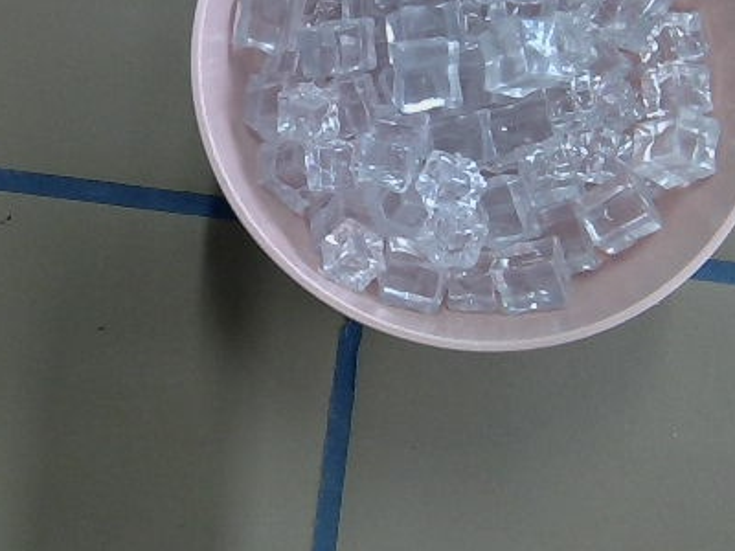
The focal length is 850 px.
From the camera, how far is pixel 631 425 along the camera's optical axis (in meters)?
0.384

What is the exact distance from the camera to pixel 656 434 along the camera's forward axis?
0.385 m

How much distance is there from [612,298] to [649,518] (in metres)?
0.131

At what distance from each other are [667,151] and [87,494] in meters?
0.276

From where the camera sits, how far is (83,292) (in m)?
0.370

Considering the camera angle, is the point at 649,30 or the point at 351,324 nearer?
the point at 649,30

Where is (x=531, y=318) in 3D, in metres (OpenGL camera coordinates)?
(0.059, -0.015, -0.312)

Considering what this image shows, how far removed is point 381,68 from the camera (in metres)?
0.324

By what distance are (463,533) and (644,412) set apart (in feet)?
0.311

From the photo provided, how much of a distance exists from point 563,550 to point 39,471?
0.228 m

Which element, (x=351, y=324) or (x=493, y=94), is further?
(x=351, y=324)

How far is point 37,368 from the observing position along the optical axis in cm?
36.6

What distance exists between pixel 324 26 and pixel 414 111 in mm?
48

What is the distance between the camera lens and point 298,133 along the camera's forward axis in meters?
0.320

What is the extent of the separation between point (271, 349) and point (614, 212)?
0.506 ft

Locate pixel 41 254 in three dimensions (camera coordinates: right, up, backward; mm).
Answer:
(-145, 9, -369)

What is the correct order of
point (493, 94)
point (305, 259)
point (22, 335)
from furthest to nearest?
point (22, 335), point (493, 94), point (305, 259)

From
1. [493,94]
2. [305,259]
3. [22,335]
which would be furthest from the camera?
[22,335]

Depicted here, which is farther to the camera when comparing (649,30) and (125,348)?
(125,348)

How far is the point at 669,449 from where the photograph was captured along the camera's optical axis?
385 mm

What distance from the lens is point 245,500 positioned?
370 mm

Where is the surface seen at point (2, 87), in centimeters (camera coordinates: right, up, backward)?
(-16.6, 8.6, -37.2)

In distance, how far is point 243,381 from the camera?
373 millimetres
